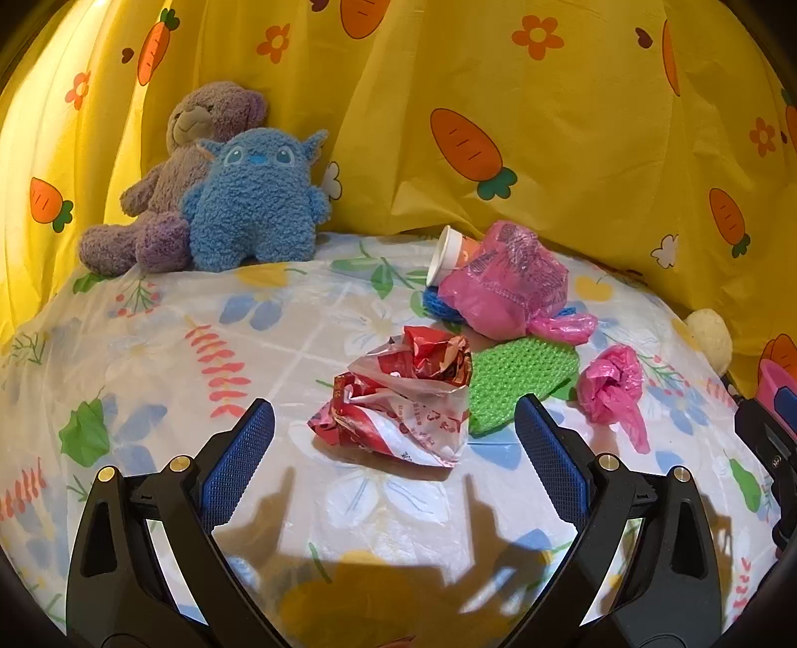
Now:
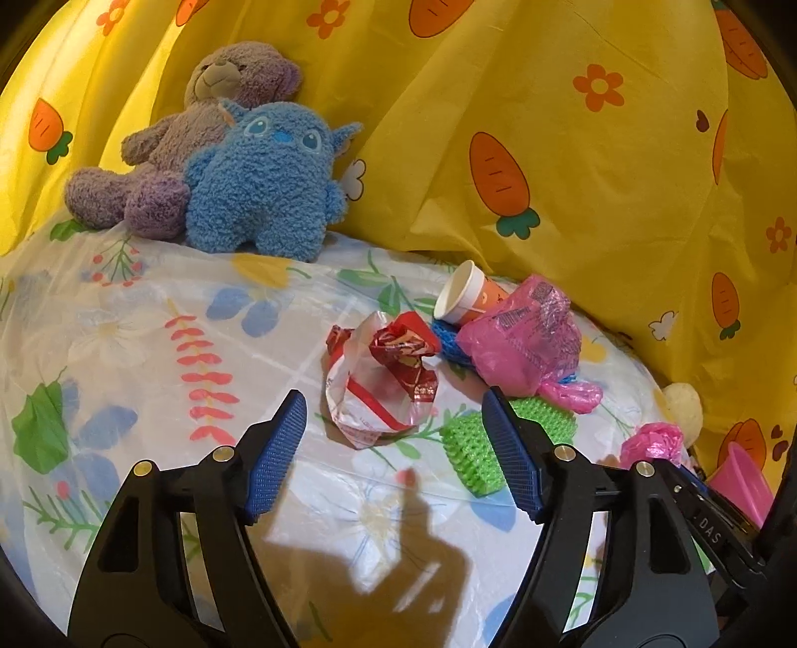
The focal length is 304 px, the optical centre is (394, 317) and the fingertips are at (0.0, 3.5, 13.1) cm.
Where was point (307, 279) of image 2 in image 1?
[303, 275]
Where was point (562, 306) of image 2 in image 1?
[528, 241]
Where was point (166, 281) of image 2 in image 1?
[182, 302]
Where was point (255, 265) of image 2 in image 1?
[257, 273]
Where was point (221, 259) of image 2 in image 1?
[227, 275]
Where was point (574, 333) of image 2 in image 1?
[552, 267]
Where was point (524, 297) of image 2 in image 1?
[491, 242]
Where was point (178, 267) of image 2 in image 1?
[191, 289]
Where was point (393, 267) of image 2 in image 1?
[384, 250]
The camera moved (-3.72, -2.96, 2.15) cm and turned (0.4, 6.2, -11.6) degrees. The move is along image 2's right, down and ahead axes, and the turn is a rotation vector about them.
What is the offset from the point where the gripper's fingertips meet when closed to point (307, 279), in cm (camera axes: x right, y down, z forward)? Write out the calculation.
Match in image 1: (303, 275)
Lens distortion: small
Corrected for the turn = (303, 275) rotated by (-0.4, -6.2, 11.6) degrees = (277, 254)
Disparity in x = 277 - 307 = -30 px
Pixels from centre = 277 - 394 = -117 px
Depth = (focal length * move right - pixels from centre * move ahead) / disparity = (304 * (-3.72) - (-117) * 2.15) / (-30) = (-1130.88 - (-251.55)) / (-30) = -879.33 / (-30) = 29.3 cm
Right of the camera ≈ -8.7 cm
Down from the camera ≈ -3.8 cm
Offset = (right, down, depth) - fingertips = (-8.7, -3.8, 29.3) - (0.0, 3.5, 13.1) = (-8.7, -7.3, 16.2) cm
Between the fingers? no
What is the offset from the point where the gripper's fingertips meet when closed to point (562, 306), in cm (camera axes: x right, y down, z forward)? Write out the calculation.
Match in image 1: (528, 241)
Lens distortion: too large to triangulate
Depth ≈ 20.8 cm
Right of the camera ≈ 12.9 cm
Down from the camera ≈ -0.8 cm
Offset = (right, down, depth) - fingertips = (12.9, -0.8, 20.8) - (0.0, 3.5, 13.1) = (12.9, -4.3, 7.7) cm
Between the fingers? no
